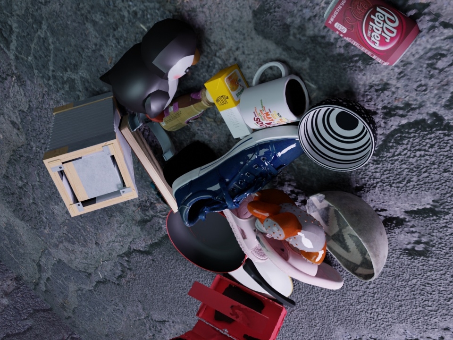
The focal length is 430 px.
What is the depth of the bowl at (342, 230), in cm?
77.2
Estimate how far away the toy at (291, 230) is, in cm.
82.5
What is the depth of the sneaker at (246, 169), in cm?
79.1
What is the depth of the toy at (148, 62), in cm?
78.9
